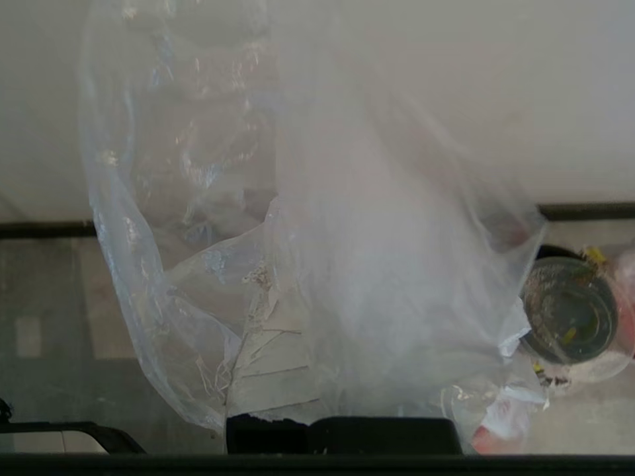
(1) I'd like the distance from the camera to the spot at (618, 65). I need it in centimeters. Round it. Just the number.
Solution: 45
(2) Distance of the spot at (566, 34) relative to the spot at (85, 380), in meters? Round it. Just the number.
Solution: 0.77
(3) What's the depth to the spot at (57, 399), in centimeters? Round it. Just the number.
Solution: 64
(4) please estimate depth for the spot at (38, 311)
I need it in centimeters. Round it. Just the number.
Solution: 69
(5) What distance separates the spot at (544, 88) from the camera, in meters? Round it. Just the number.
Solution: 0.47
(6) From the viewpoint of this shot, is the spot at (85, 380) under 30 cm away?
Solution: No.
